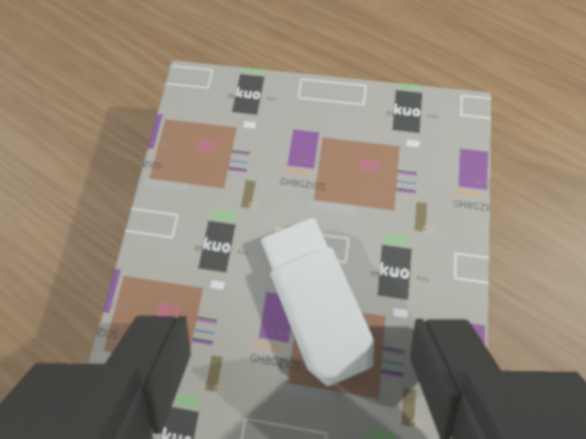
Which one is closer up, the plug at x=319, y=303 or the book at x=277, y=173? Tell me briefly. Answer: The plug.
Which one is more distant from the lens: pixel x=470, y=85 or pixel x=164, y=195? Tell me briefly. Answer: I'd go with pixel x=470, y=85.
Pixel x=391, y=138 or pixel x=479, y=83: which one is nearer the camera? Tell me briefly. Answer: Pixel x=391, y=138, it seems.
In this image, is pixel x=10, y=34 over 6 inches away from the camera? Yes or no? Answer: yes
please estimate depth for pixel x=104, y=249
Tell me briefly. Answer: 6.5 inches or so.
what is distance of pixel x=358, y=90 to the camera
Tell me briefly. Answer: Somewhere near 5.5 inches.
